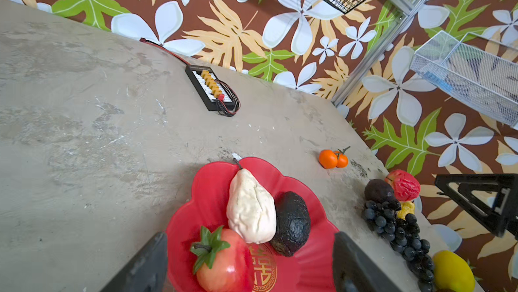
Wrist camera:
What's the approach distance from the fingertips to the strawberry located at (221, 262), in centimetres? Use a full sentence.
The forward offset of the strawberry located at (221, 262) from the gripper's fingertips along the gripper's pointing direction is 8 centimetres.
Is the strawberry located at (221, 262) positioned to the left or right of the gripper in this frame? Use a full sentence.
To center on the strawberry located at (221, 262), the arm must translate left.
